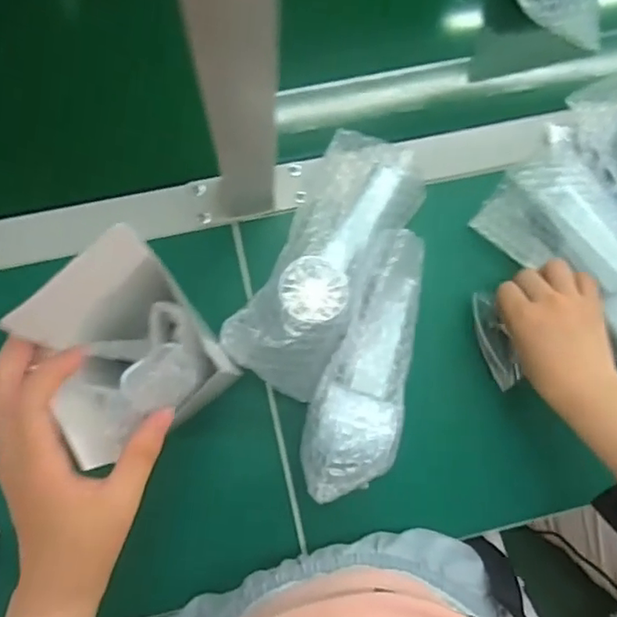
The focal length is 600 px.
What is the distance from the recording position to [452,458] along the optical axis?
50.7cm

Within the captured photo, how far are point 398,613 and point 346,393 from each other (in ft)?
0.505

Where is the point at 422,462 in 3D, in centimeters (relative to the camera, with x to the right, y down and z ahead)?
(9.6, 13.1, 50.7)

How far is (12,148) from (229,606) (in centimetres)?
66.4

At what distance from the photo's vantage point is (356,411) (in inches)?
17.17

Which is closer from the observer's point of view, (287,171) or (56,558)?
(56,558)

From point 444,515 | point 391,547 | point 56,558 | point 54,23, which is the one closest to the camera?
point 56,558

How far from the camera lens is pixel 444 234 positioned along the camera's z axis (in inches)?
20.07

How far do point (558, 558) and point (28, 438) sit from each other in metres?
1.184

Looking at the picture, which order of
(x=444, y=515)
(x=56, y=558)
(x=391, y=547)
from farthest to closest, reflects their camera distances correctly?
(x=444, y=515)
(x=391, y=547)
(x=56, y=558)

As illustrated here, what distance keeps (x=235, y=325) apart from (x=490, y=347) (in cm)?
21.8

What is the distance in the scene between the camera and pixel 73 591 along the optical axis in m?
0.295

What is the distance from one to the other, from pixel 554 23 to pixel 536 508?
408mm

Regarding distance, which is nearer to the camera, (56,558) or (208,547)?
(56,558)

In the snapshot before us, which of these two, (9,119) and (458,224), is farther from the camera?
(9,119)

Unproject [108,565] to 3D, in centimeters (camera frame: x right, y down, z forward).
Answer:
(-10.2, 13.1, 30.4)

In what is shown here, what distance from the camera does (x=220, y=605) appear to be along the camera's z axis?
1.330 feet

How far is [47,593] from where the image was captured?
11.46 inches

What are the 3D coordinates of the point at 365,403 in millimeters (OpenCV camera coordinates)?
(42, 70, 438)

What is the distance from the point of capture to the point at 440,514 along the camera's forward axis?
0.498 meters

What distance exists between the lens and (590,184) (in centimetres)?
47.9

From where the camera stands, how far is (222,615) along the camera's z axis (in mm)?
390

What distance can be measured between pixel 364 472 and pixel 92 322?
0.225 m
